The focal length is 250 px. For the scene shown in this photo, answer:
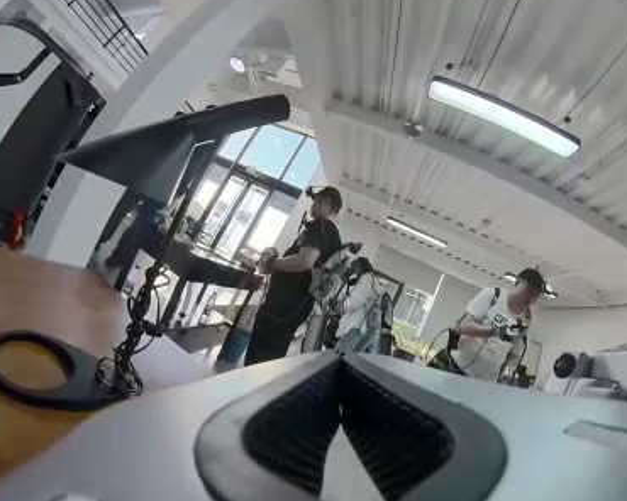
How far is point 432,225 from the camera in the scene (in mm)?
4003

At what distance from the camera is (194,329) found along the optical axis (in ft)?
6.30

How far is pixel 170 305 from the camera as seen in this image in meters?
1.28

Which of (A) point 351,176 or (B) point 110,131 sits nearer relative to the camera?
(B) point 110,131

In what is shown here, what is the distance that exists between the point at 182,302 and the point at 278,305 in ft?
2.30

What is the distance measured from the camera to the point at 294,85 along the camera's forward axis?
6072 millimetres

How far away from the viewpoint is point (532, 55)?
106.3 cm

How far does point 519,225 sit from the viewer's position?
294.1cm

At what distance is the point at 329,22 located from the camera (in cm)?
168.5

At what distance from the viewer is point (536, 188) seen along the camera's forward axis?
6.750 ft

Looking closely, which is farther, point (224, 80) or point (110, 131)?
point (224, 80)

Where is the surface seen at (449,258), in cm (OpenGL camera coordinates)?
(238.0, -16.0, -412.1)

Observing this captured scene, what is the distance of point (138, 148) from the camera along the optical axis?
25.3 cm

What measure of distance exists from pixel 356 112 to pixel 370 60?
0.66m

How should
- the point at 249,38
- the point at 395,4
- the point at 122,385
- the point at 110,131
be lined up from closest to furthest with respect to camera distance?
the point at 122,385
the point at 110,131
the point at 395,4
the point at 249,38

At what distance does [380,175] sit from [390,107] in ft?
4.91

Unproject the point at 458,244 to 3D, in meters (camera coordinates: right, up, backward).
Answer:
(2.475, 0.076, -3.985)

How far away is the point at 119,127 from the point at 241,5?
0.88 m

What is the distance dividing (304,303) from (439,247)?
351.7 centimetres

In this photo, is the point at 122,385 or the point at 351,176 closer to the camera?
the point at 122,385

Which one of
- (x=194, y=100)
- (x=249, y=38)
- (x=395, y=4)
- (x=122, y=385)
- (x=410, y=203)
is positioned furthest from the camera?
(x=194, y=100)

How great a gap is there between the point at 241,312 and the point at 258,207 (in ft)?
13.11

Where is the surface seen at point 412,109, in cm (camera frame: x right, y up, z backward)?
(96.5, 139.8, -219.0)
